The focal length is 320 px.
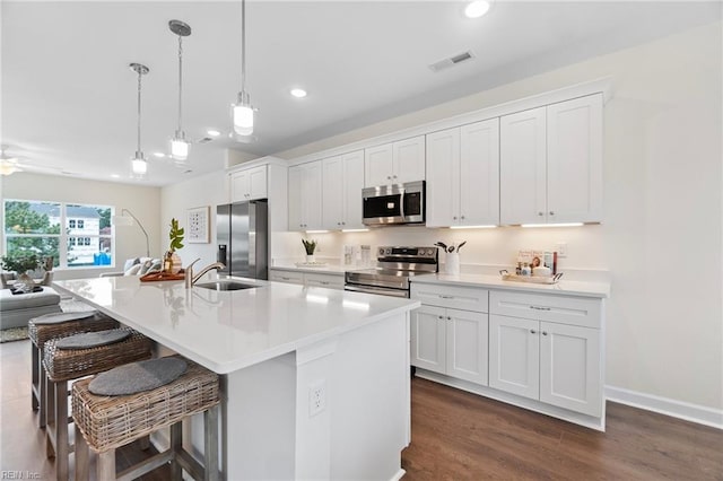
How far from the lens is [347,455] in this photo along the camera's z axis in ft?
4.46

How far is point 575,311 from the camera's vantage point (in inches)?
84.7

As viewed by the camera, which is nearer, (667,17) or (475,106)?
(667,17)

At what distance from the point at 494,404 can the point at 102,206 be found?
9294 millimetres

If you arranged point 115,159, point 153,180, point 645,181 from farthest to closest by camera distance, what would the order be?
point 153,180
point 115,159
point 645,181

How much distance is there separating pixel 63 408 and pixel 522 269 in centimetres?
311

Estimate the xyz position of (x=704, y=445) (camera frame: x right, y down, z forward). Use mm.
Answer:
(2097, 1254, 1944)

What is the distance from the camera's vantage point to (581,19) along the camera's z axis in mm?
2207

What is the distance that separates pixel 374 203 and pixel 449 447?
2415 millimetres

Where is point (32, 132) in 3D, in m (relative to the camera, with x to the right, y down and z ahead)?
(-4.48, -1.47, 4.33)

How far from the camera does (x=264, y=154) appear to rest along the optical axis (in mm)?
5426

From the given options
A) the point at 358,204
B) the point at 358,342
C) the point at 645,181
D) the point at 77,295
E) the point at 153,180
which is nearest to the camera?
the point at 358,342

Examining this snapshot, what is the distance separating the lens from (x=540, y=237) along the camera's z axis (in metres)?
2.83

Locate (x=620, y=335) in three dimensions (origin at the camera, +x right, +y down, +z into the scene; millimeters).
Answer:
(2047, 754, 2510)

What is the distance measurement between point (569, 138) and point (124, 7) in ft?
10.6

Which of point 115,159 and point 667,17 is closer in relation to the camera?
point 667,17

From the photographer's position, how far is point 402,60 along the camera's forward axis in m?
2.68

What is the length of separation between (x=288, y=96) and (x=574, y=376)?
3508mm

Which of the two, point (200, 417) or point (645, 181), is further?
point (645, 181)

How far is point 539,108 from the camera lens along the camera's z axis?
2.58m

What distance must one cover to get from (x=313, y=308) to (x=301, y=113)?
2.97m

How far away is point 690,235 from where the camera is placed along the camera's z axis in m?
2.26

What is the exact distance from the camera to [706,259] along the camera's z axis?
221cm
